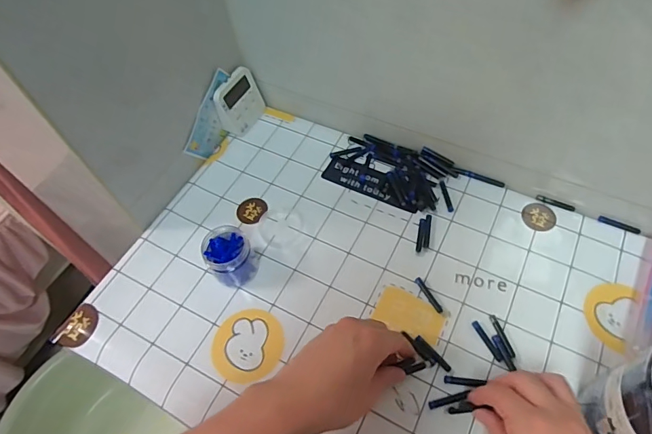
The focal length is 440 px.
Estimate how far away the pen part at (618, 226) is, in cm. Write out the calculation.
Edges: (597, 217), (641, 233)
Physical size ≈ 5.7 cm
Size in pixels = √((641 − 597)² + (233 − 217)²) = 47 px
Depth = focal length × physical size / size in pixels = 440 × 5.7 / 47 = 53.4 cm
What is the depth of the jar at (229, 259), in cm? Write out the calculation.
Edges: (215, 228), (243, 284)
Physical size ≈ 7.2 cm
Size in pixels = √((243 − 215)² + (284 − 228)²) = 63 px
Depth = focal length × physical size / size in pixels = 440 × 7.2 / 63 = 50.3 cm
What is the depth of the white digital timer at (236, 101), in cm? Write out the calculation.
Edges: (256, 83), (220, 123)
Physical size ≈ 7.7 cm
Size in pixels = √((256 − 220)² + (123 − 83)²) = 54 px
Depth = focal length × physical size / size in pixels = 440 × 7.7 / 54 = 62.7 cm
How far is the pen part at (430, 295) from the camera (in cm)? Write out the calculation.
Edges: (416, 278), (442, 313)
Physical size ≈ 5.0 cm
Size in pixels = √((442 − 416)² + (313 − 278)²) = 44 px
Depth = focal length × physical size / size in pixels = 440 × 5.0 / 44 = 50.0 cm
